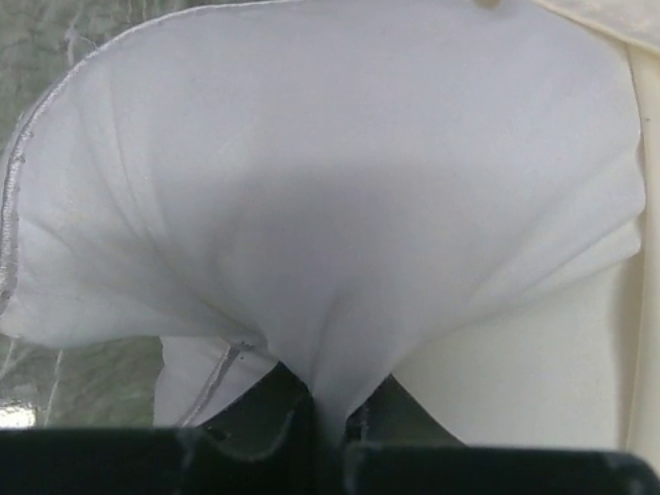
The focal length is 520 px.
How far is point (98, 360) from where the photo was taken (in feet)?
0.853

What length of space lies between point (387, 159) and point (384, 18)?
0.042m

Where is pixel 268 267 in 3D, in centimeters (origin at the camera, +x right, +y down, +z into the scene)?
(-1.3, 0.5, 11.6)

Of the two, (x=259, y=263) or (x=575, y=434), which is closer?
(x=259, y=263)

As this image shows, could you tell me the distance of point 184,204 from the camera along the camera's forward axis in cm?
11.9

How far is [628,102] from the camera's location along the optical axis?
0.435 feet

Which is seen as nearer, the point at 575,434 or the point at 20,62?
the point at 575,434

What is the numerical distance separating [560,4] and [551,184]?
0.055m

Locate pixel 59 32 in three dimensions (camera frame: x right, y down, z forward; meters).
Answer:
(-0.124, -0.098, 0.253)

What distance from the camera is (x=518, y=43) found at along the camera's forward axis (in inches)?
5.14

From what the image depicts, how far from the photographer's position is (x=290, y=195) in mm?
115

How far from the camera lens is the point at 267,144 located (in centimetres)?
11.8

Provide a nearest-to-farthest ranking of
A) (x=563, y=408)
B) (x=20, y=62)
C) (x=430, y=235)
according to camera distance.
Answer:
(x=430, y=235) → (x=563, y=408) → (x=20, y=62)

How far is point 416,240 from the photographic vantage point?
0.368 ft

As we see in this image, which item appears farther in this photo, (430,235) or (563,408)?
(563,408)

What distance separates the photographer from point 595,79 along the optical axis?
13.1 cm

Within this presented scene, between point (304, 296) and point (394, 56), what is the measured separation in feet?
0.199

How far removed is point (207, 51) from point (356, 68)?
3.6 cm

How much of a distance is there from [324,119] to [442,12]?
1.80 inches

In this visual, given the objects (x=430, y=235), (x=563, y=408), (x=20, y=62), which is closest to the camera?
(x=430, y=235)

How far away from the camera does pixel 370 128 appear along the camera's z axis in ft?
0.385

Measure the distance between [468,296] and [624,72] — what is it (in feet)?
0.251

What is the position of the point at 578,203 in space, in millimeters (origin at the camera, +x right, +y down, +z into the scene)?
(60, -11, 122)
